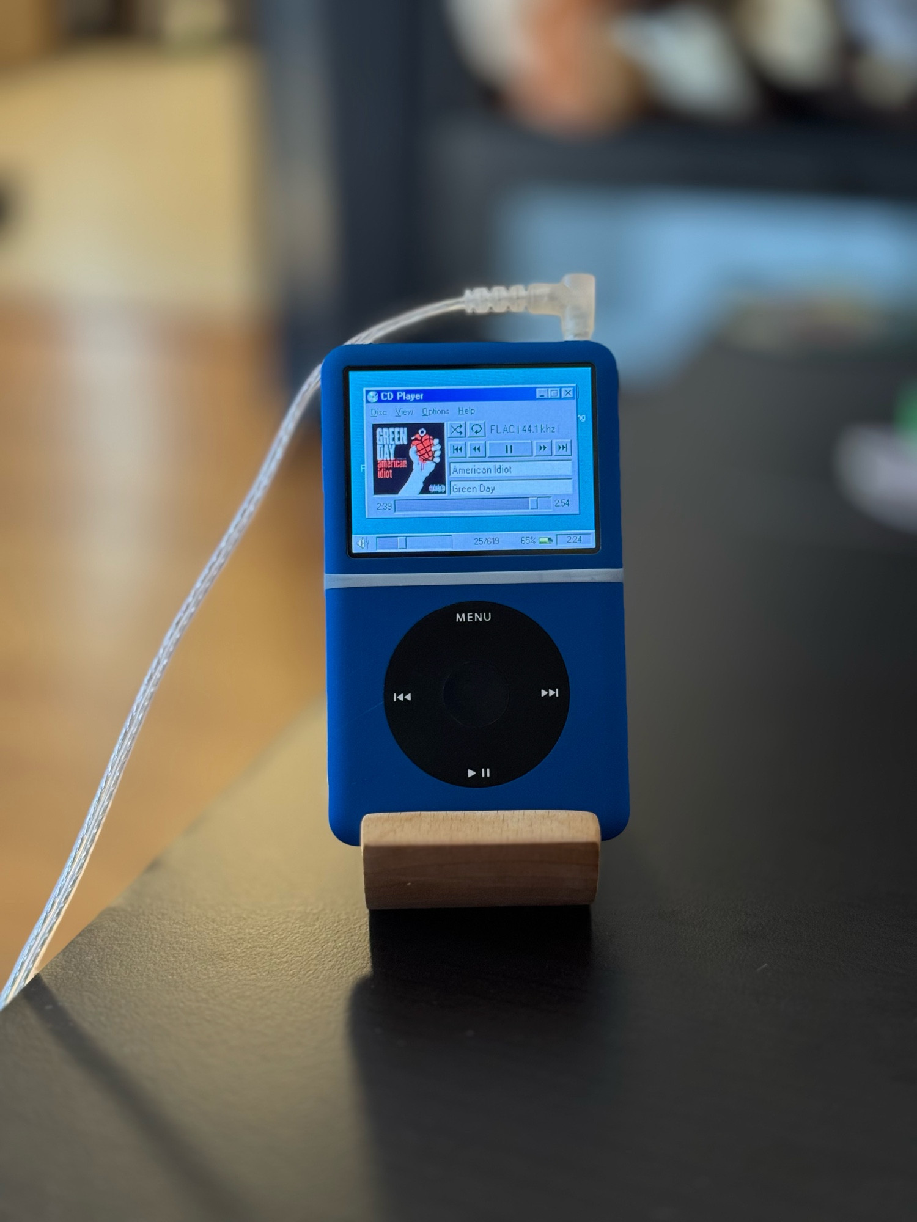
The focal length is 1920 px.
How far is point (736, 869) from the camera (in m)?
0.415
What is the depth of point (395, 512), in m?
0.410
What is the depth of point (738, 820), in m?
0.436
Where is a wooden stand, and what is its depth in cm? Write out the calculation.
Pixel: (480, 856)
Endpoints: (363, 859), (598, 856)
Apparent span = √((598 - 363)² + (859 - 856)²) = 235 px
Physical span ≈ 4.7 cm
Depth = focal length × physical span / apparent span = 1920 × 4.7 / 235 = 38.4 cm
